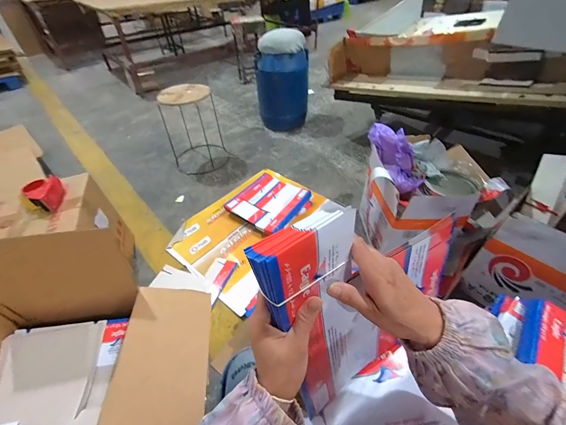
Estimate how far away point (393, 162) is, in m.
0.988
